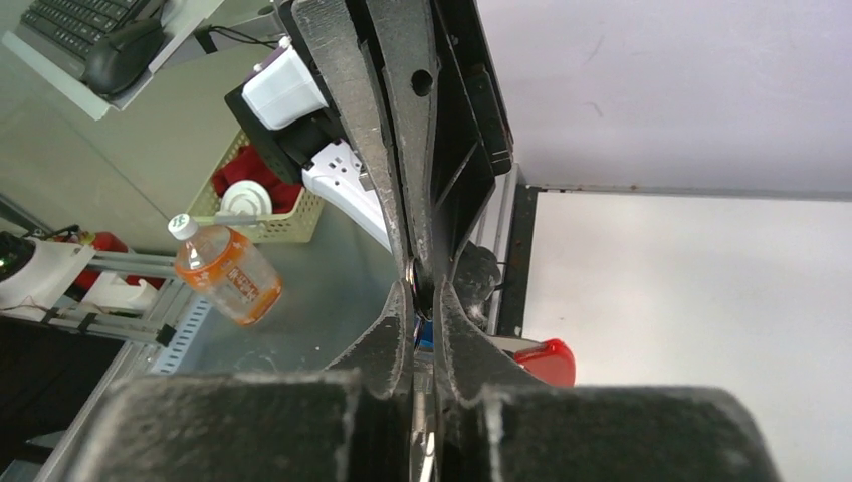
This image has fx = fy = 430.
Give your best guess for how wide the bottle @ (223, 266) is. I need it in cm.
9.4 centimeters
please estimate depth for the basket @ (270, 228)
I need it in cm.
72.5 centimeters
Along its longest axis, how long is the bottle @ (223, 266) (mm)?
189 millimeters
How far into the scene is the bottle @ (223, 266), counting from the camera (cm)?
57.0 centimeters
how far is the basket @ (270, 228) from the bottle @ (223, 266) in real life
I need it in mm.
164 millimeters
